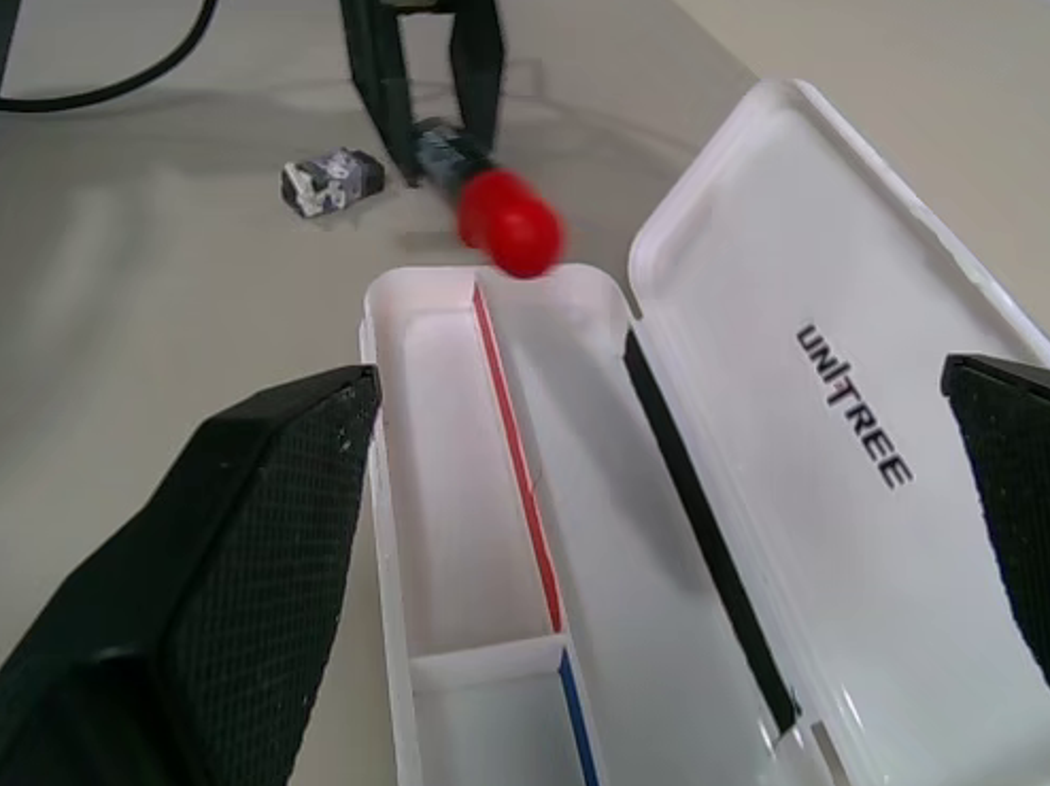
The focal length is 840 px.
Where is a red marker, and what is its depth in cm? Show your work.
Position in the image: (509, 221)
Opposite edges: (460, 227), (505, 171)
Span in pixels = sqrt((505 - 460)^2 + (227 - 171)^2) = 72 px
Real span: about 2.1 cm
Distance = focal length * real span / span in pixels = 840 * 2.1 / 72 = 24.5 cm
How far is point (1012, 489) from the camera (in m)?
0.088
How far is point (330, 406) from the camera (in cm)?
8.6
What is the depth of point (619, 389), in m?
0.273
